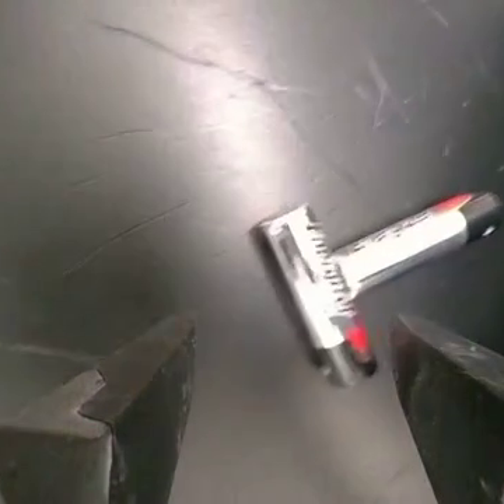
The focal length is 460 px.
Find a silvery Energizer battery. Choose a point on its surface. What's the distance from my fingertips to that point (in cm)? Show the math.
Where the fingertips would meet: pixel (289, 331), depth ≈ 10.9 cm
Silvery Energizer battery: pixel (461, 219), depth ≈ 12.4 cm
Forward = object depth − fingertip depth = 12.4 − 10.9 = 1.5 cm
Right of the fingertips ≈ 4.8 cm
Down from the fingertips ≈ -2.8 cm
Distance = √(forward² + right² + down²) = √(1.5² + 4.8² + (-2.8)²) = 5.8 cm
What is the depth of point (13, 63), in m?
0.108
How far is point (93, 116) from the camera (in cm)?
11.2
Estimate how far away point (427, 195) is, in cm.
13.1
